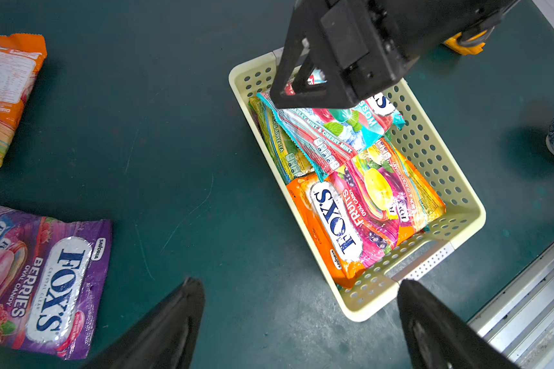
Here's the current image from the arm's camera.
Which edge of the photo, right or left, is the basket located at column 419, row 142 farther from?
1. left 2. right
1
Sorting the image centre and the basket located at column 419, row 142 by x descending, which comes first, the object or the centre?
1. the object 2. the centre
1
